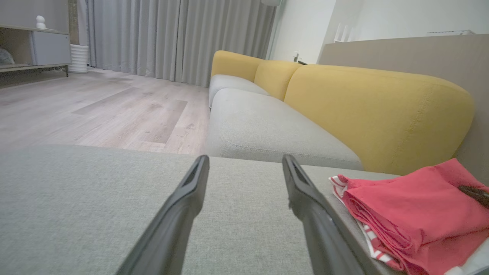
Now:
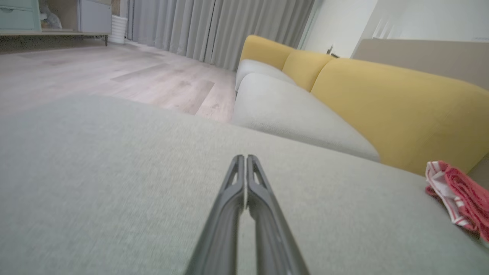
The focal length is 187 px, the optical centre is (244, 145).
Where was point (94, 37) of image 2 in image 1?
[54, 69]
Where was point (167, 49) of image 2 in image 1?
[135, 72]
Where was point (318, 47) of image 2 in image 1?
[285, 56]
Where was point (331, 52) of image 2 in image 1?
[298, 60]
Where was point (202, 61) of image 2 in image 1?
[173, 80]
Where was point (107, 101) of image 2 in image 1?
[42, 153]
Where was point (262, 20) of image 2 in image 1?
[228, 34]
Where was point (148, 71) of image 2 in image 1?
[115, 98]
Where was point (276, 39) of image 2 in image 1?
[244, 51]
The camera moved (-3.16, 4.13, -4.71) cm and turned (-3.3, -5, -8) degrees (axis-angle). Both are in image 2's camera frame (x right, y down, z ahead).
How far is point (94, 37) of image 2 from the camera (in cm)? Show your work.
Same point in image 1: (54, 69)
Lens distortion: too large to triangulate
Estimated depth ≈ 246.1 cm
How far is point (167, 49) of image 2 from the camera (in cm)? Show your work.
Same point in image 1: (135, 72)
Lens distortion: small
With the camera's turn undone = (135, 72) rotated by (3.3, 5, 8) degrees = (165, 50)
Shift in x = 165 - 167 = -2 px, too small to triangulate
Estimated depth ≈ 329.3 cm
